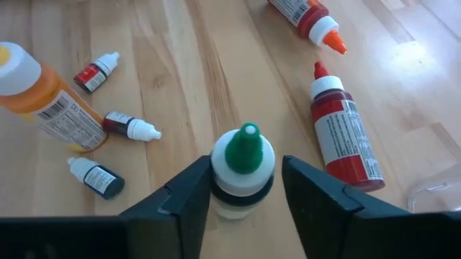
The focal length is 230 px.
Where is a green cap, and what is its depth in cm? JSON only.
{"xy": [243, 148], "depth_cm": 8.8}
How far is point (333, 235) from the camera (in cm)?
6.6
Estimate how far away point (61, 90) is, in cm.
14.7
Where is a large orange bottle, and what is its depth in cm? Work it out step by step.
Location: (37, 96)
Edge pixels: (31, 121), (61, 78)
Apparent size = sqrt((61 - 31)^2 + (121 - 78)^2) = 52 px
True size ≈ 3.2 cm
Distance = focal length * true size / apparent size = 230 * 3.2 / 52 = 14.2 cm
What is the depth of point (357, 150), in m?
0.166
